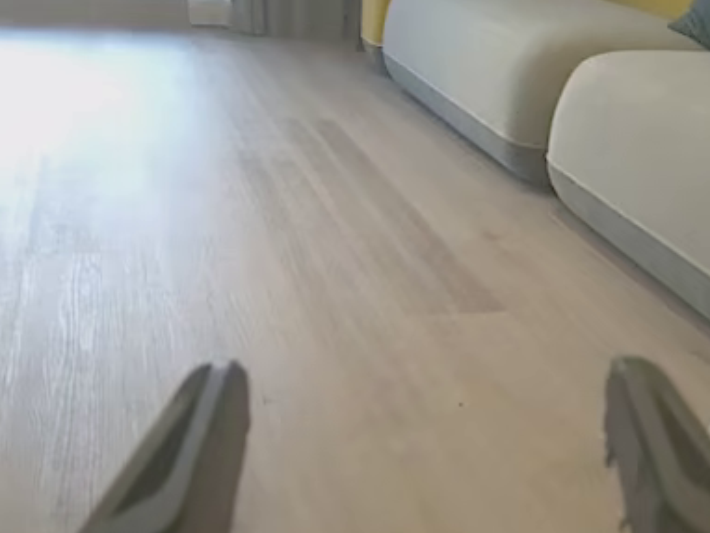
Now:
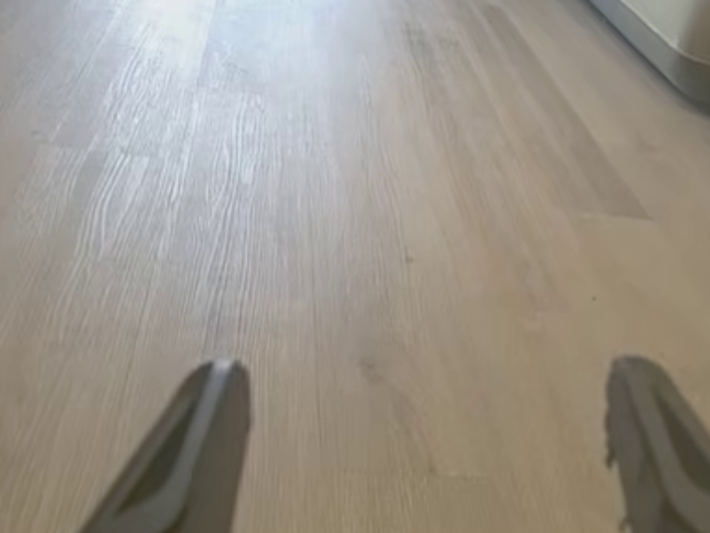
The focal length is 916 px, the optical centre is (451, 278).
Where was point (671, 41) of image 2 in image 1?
[499, 131]
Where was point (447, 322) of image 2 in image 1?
[314, 462]
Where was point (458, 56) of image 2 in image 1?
[298, 177]
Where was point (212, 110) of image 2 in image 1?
[45, 279]
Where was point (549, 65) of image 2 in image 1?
[390, 171]
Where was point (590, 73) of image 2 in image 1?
[431, 172]
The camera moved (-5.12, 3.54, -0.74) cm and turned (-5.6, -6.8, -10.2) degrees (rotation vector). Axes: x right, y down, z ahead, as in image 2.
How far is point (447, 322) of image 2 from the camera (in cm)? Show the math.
In image 1: (314, 462)
Lens distortion: small
Without the rotation = (314, 462) rotated by (5.6, 6.8, 10.2) degrees = (403, 352)
Shift in x = 403 − 447 = -44 px
Pixels from centre = 403 − 451 = -48 px
Depth = (focal length × move right − pixels from centre × move ahead) / shift = (916 × (-5.12) − (-48) × (-0.74)) / (-44) = (-4689.92 − 35.52) / (-44) = -4725.44 / (-44) = 107.4 cm
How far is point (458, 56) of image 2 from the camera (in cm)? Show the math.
In image 1: (298, 177)
Lens distortion: small
Without the rotation = (298, 177) rotated by (5.6, 6.8, 10.2) degrees = (434, 71)
Shift in x = 434 − 458 = -24 px
Pixels from centre = 434 − 451 = -17 px
Depth = (focal length × move right − pixels from centre × move ahead) / shift = (916 × (-5.12) − (-17) × (-0.74)) / (-24) = (-4689.92 − 12.58) / (-24) = -4702.5 / (-24) = 195.9 cm
